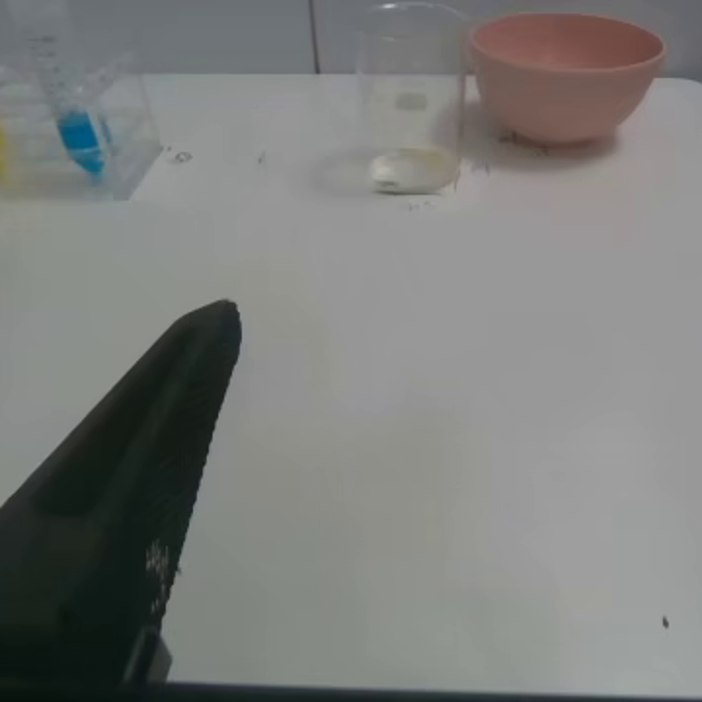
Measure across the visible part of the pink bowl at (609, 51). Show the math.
True span: about 12.3 cm
Edges: (478, 78), (652, 78)
Span in pixels = 652 - 478 = 174 px
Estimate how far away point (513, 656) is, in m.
0.214
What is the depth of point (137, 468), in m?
0.080
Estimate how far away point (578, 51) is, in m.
0.540
